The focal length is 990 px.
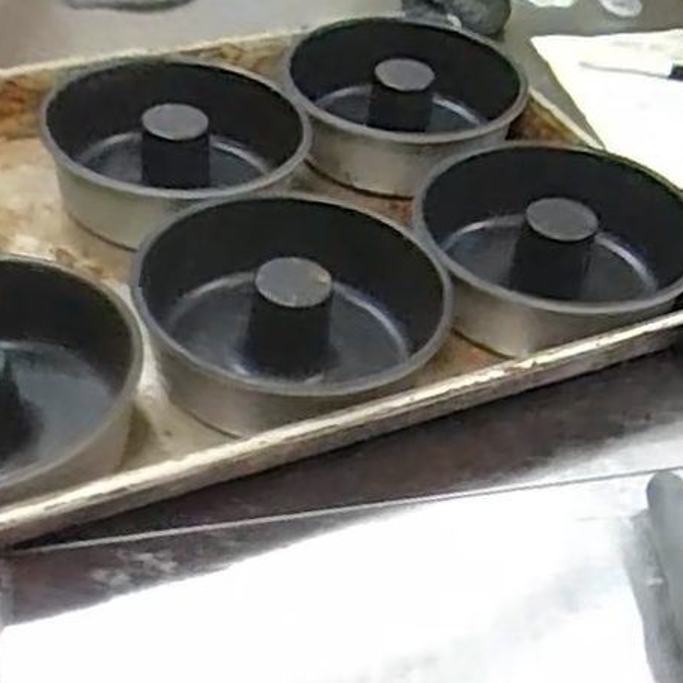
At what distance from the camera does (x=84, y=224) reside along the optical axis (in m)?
0.662

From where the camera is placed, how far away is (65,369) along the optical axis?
1.836ft

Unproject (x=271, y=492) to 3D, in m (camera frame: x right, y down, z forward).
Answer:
(-0.037, 0.081, 0.514)

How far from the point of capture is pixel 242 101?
2.425ft

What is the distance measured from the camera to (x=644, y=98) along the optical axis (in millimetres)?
886

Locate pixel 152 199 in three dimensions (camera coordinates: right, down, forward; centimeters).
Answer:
(-11.8, -8.5, 62.6)

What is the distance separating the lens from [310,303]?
1.792 ft

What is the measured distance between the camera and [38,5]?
3.928ft

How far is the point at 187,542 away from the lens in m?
0.485

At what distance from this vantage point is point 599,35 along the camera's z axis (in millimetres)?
971

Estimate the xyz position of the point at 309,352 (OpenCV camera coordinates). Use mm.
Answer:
(-19, 8, 558)

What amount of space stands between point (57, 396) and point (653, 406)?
0.352 metres

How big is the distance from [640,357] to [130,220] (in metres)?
0.330

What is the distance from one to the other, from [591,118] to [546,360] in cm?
37.3

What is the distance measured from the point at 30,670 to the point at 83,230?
0.308m

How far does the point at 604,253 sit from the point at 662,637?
295mm

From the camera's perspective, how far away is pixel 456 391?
527 millimetres

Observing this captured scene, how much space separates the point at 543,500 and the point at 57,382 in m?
0.278
